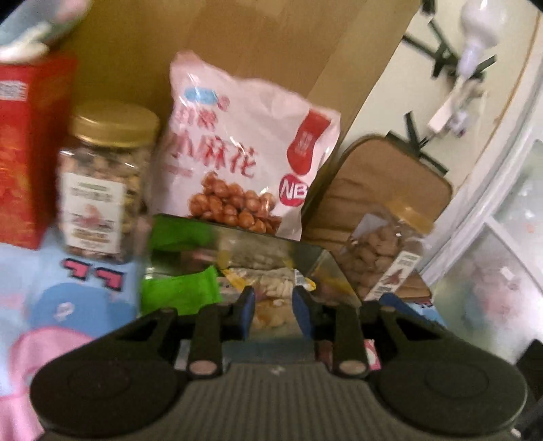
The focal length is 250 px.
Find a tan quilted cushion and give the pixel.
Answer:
(384, 190)

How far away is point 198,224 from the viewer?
0.757 feet

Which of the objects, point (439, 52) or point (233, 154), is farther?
point (439, 52)

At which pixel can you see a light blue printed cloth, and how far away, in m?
(68, 282), 0.183 m

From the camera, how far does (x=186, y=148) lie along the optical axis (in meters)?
0.235

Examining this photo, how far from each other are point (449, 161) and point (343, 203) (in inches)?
11.65

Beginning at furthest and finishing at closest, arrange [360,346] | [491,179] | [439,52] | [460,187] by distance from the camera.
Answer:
[460,187] > [491,179] > [439,52] > [360,346]

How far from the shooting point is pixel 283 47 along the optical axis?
0.813 feet

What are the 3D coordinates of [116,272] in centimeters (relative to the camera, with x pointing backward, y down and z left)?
(-22.7, 4.2, 17.2)

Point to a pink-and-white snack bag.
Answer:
[244,153]

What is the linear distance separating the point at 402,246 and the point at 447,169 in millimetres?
318

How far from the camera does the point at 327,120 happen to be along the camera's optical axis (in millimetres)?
316

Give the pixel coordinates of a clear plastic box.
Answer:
[319,258]

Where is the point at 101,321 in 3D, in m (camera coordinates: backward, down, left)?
(-0.177, 0.080, 0.158)

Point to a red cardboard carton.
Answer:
(27,153)

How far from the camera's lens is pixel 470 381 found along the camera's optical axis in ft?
0.140

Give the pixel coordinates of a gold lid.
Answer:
(115, 125)

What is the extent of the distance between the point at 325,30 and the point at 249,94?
5.44 inches

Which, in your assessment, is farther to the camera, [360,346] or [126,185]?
[126,185]

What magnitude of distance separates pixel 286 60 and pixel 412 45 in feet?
0.712

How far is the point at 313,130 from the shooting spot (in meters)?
0.311

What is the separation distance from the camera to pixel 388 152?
380mm

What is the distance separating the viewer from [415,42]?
0.269 metres
